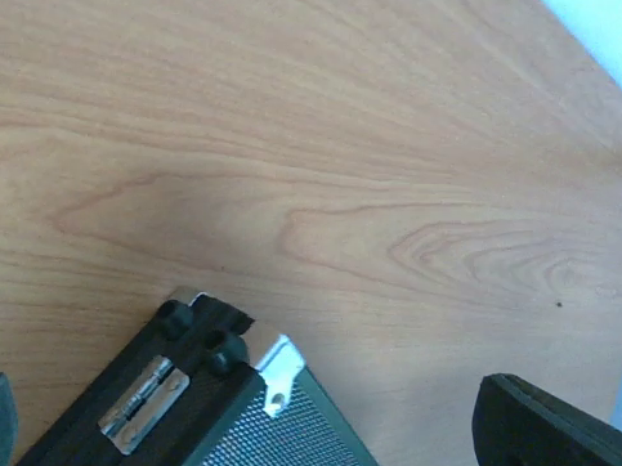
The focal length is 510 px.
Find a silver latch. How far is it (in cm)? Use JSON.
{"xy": [157, 388], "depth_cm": 17.1}
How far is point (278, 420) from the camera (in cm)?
17.0
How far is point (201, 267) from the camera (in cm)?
22.0
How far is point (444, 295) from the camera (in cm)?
35.2
